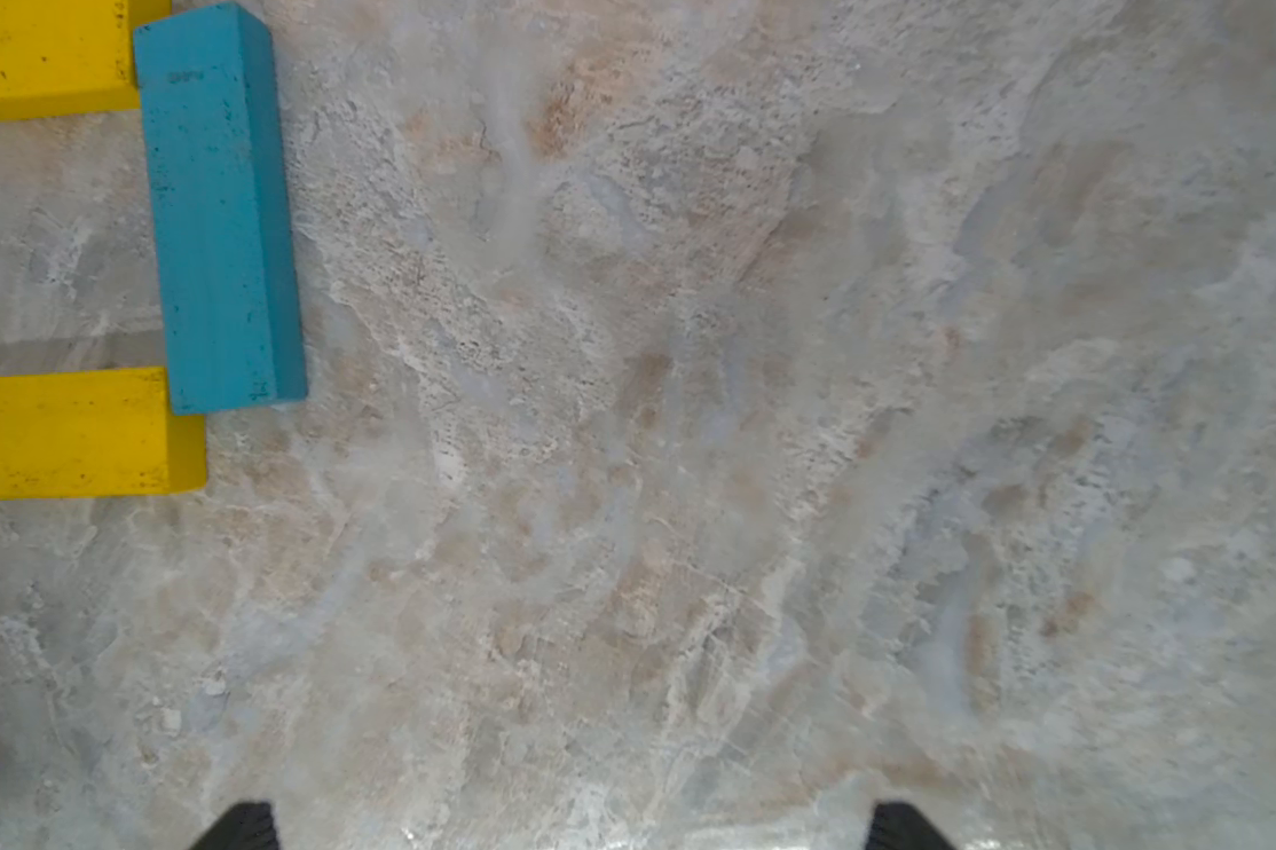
Would a 10 mm slot accommodate the teal block near [204, 53] widthwise?
(1) No
(2) Yes

(1)

Let me know the depth of the teal block near [204, 53].
(1) 382 mm
(2) 185 mm

(2)

